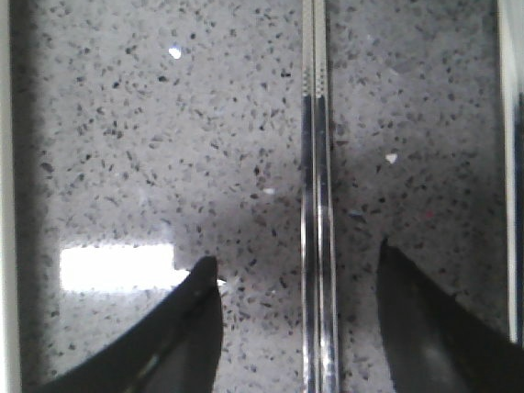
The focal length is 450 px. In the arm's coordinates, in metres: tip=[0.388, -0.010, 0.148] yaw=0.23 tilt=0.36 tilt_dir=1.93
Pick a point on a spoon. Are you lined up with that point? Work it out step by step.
Spoon: at (514, 135)
Where the gripper would land: (306, 258)
Error right in the picture ≈ 0.066 m
Error up in the picture ≈ 0.038 m
Picture right, in the arm's axes = (cos(yaw), sin(yaw)) = (cos(0.23), sin(0.23)) = (0.974, 0.228)
Picture up, in the arm's axes = (-sin(yaw), cos(yaw)) = (-0.228, 0.974)
Move = error right × picture right + error up × picture up = 0.066 × (0.974, 0.228) + 0.038 × (-0.228, 0.974) = (0.056, 0.052) m
Target = tip + move = (0.388, -0.010) + (0.056, 0.052) = (0.444, 0.042) m
Distance to move = √(0.056² + 0.052²) = 0.076 m
Lined up (within 0.02 m)? 0.076 ≥ 0.02, so no
